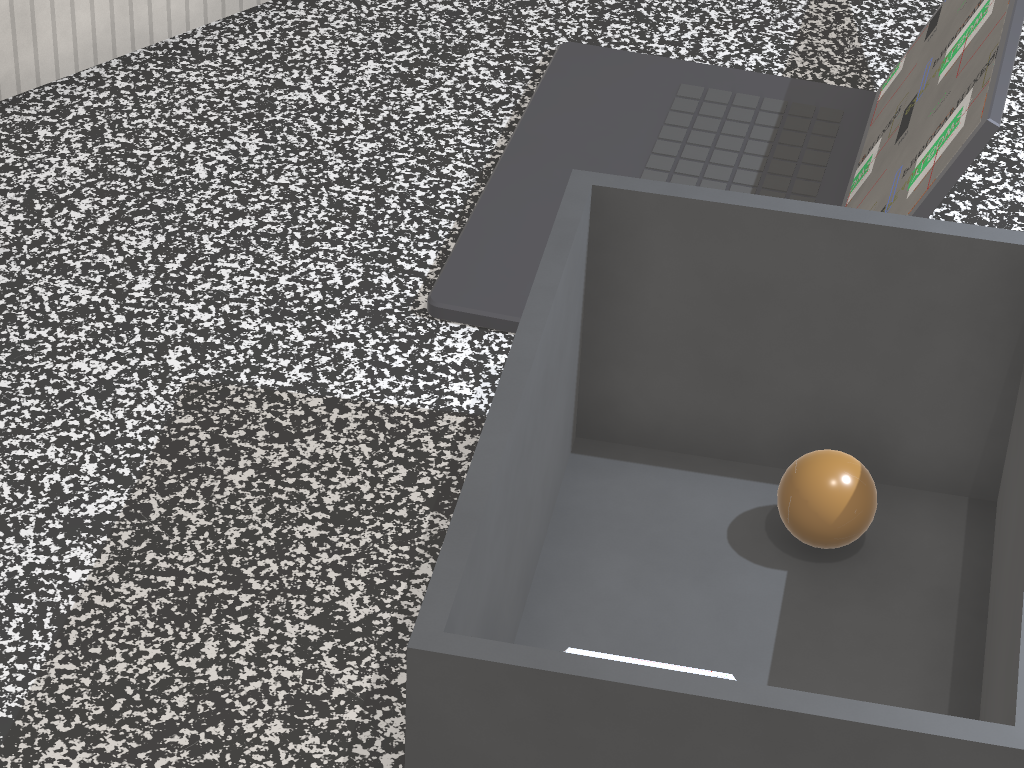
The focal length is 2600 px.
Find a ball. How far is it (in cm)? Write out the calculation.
Pixel: (827, 499)
Endpoints: (777, 499), (876, 499)
Apparent span = 876 - 777 = 99 px
Physical span ≈ 5.2 cm
Distance from the camera = focal length × physical span / apparent span = 2600 × 5.2 / 99 = 136.6 cm
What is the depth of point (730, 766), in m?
1.069
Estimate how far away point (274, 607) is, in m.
1.335
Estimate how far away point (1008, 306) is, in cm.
134.7
